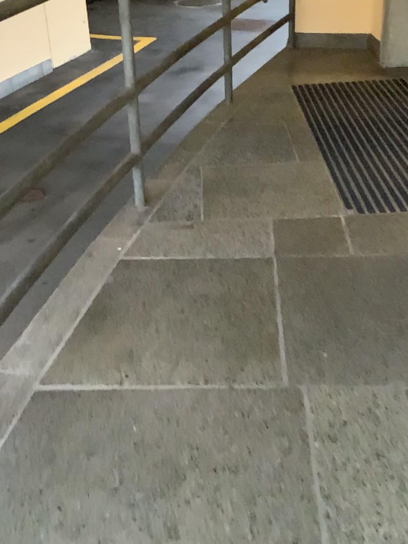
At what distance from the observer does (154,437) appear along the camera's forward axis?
1.81m

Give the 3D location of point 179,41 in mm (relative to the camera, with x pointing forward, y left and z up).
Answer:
(3274, 109, 1020)

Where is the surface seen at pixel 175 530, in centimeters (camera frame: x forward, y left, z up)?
(157, 6, -51)

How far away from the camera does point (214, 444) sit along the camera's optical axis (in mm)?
1777

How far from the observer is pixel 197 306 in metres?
2.30

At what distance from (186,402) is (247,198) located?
47.9 inches

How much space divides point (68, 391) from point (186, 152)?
1707 mm

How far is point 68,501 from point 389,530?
2.15 ft

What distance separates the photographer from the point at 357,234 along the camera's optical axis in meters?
2.64

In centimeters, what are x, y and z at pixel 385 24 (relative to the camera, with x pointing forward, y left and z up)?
(443, -109, 148)

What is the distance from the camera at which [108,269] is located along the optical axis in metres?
2.52

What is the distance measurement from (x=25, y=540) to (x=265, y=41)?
139 inches

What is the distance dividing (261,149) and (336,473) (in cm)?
201

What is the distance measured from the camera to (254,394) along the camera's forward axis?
1.93 meters

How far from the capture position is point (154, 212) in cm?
288

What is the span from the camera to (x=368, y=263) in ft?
8.15

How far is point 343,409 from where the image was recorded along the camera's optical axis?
1861 millimetres
